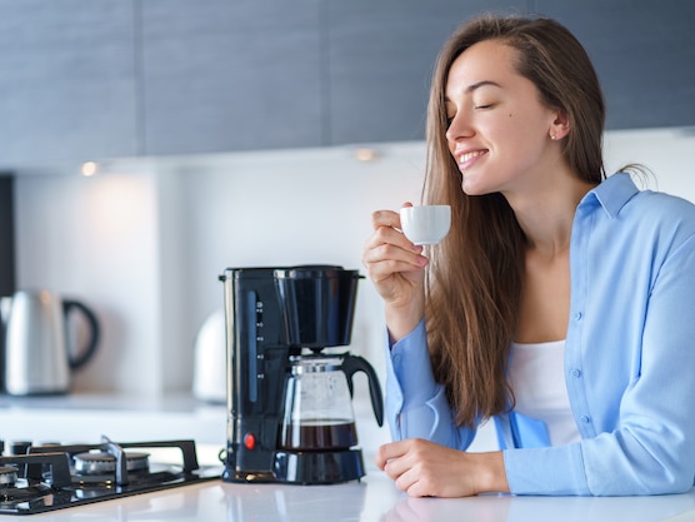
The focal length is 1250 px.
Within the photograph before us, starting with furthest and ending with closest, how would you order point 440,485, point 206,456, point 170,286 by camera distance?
point 170,286 → point 206,456 → point 440,485

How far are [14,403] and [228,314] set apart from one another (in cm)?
189

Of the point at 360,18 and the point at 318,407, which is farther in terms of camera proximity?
the point at 360,18

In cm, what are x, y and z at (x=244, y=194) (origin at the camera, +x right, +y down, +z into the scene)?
(-31, -20, 380)

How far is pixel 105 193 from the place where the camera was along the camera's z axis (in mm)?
3883

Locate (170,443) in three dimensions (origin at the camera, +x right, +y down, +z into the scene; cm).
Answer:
(-26, 27, 187)

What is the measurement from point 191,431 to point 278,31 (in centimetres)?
107

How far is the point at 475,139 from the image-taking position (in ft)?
6.18

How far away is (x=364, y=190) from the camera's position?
3.61m

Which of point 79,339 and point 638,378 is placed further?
point 79,339

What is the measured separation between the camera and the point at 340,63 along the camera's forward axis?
324 cm

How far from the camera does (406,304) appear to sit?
1.90 metres

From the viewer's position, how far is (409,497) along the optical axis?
5.36ft

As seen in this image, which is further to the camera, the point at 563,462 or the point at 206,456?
the point at 206,456

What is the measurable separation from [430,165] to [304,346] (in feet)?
1.26

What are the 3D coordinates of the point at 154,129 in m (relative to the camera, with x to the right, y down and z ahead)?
(-0.54, -0.36, 3.48)

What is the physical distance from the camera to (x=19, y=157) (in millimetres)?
3656

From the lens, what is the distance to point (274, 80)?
332cm

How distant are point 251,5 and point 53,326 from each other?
3.74 ft

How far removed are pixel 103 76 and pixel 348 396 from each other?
6.50 ft

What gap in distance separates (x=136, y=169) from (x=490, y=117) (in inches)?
82.8

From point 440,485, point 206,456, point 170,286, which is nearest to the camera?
point 440,485

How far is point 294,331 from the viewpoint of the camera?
1.85 meters
